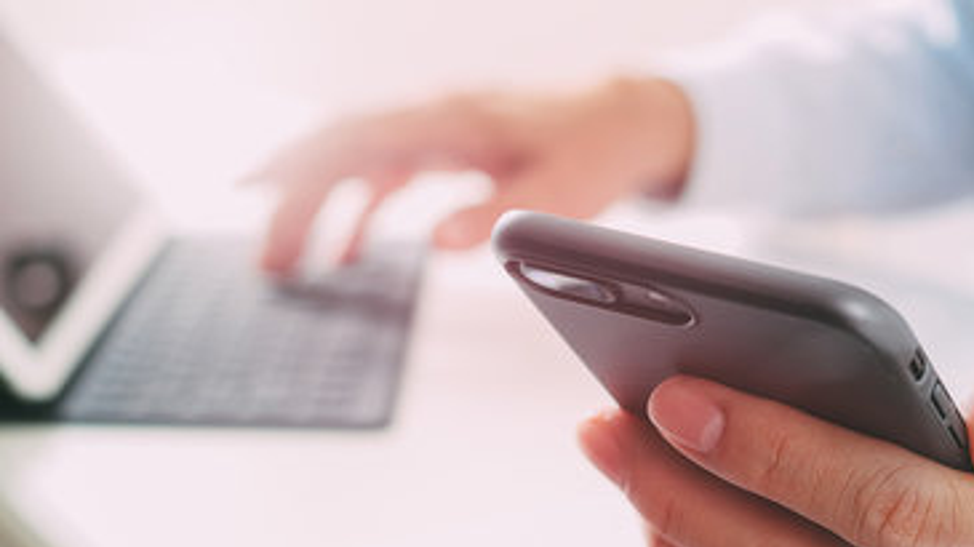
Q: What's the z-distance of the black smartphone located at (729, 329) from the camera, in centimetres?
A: 53.5 centimetres.
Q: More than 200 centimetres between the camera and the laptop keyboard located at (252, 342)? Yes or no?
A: No.
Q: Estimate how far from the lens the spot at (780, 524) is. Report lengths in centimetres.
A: 58.7 centimetres.
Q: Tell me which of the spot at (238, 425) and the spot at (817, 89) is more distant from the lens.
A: The spot at (817, 89).
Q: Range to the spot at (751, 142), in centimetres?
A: 124.1 centimetres.
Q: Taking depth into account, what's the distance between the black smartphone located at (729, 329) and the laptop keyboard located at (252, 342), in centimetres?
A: 50.9 centimetres.
